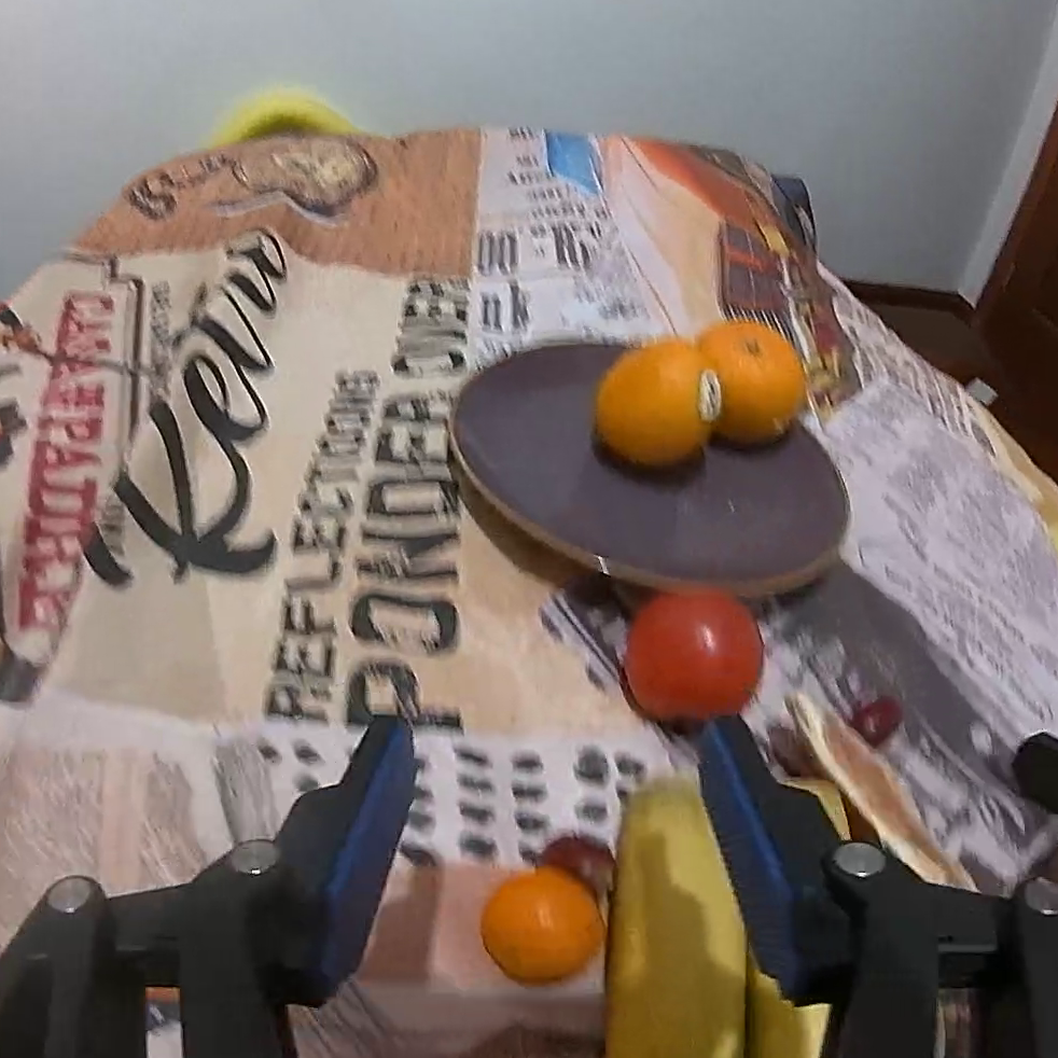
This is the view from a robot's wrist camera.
Width of the red tomato greater than 3.2 inches? (yes/no) No.
I'd like to know which is nearer the camera: the red tomato or the dark round plate. Answer in a sentence. Out of the red tomato and the dark round plate, closest to the camera is the red tomato.
